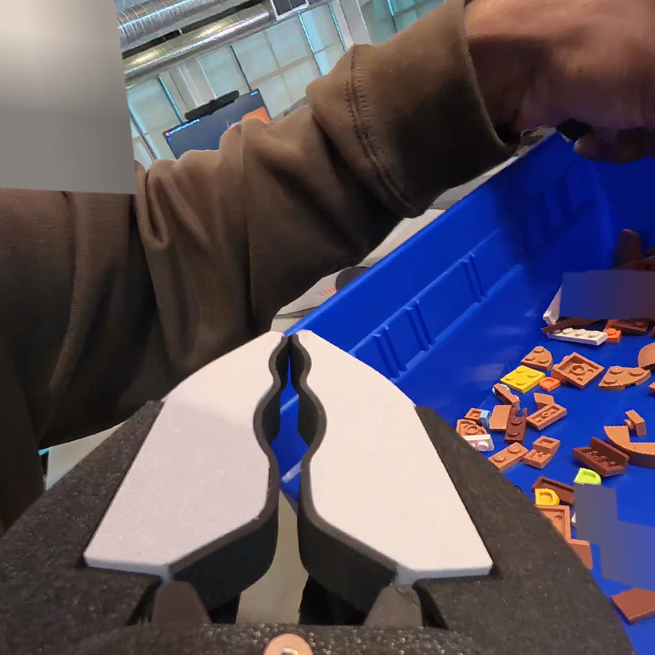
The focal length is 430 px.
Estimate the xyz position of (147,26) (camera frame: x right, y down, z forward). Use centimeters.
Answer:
(-198.8, -322.3, 479.3)

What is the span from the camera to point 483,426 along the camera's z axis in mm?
226

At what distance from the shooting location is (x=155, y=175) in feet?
0.96

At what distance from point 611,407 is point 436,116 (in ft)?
0.53

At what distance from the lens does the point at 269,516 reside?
68 mm

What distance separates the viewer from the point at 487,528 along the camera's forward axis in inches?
2.77

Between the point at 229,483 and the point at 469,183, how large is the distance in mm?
519

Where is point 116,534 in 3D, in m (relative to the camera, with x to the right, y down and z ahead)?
(-0.033, 0.033, 0.062)

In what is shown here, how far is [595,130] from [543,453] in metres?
0.16

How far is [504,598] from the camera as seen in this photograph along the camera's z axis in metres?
0.06

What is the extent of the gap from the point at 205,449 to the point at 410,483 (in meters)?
0.04

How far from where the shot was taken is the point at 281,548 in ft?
0.69

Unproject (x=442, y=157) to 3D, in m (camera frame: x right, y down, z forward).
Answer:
(0.059, -0.088, 0.243)

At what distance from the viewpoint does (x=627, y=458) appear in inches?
6.95

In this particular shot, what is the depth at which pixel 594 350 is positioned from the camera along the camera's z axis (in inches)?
9.79

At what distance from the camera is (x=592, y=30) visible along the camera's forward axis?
195 millimetres
